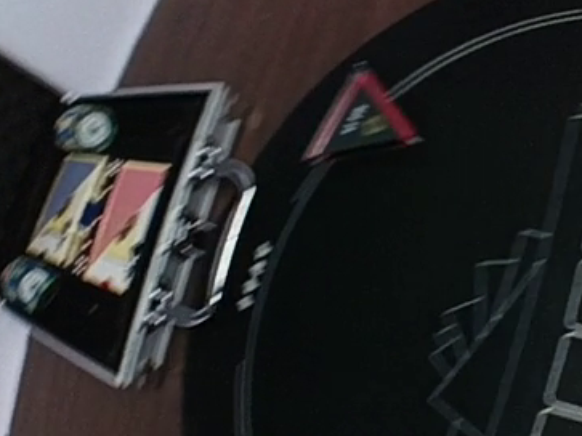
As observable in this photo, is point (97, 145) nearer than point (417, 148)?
No

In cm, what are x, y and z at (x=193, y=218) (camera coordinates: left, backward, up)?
(6.3, -34.7, 0.0)

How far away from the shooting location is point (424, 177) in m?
0.28

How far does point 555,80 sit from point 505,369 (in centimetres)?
15.2

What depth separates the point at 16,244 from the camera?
446 mm

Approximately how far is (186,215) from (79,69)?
25.0 cm

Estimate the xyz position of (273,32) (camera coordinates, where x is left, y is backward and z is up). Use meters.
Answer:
(0.016, -0.396, 0.140)

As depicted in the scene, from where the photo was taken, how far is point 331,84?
13.33 inches

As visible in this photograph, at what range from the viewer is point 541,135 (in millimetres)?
249

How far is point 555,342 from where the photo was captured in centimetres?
21.4

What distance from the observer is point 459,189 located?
0.27 meters

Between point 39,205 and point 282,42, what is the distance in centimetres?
25.6

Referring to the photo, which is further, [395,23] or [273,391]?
[395,23]

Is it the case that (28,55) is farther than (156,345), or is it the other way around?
(28,55)

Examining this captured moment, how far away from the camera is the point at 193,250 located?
0.35 m

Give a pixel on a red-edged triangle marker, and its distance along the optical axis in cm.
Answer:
[363,119], 30.8 cm

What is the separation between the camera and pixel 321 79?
34.9 centimetres

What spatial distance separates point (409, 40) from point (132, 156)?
22.3 cm
